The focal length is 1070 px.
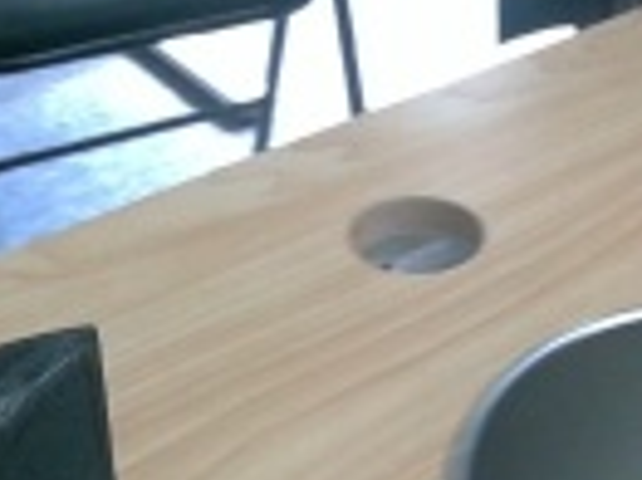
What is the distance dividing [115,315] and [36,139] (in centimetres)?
135.3

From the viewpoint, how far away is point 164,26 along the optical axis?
104.0cm

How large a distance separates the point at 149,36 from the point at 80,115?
70.3 centimetres

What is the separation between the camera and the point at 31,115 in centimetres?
172.5

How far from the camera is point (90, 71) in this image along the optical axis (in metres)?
1.838

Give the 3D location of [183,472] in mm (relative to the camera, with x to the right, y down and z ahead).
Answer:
(-38, 66, 309)

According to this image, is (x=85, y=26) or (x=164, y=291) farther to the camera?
(x=85, y=26)

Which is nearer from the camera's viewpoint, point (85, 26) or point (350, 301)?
point (350, 301)

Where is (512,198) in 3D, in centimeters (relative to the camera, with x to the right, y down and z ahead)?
(7.5, -1.6, 41.5)

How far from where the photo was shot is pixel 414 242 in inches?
15.69

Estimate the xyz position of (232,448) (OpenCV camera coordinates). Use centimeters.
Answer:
(-2.5, 6.1, 31.6)

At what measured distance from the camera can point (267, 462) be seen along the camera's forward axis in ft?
1.016

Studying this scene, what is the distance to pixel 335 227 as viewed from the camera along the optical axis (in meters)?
0.405

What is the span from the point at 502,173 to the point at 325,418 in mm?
151

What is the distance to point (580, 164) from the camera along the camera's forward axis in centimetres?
43.2

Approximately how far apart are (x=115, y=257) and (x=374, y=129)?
0.418 feet

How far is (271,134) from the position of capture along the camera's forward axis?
1594 mm

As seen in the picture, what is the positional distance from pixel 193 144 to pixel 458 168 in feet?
3.919

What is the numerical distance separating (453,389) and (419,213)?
10.3 centimetres

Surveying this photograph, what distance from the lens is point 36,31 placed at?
3.275 feet
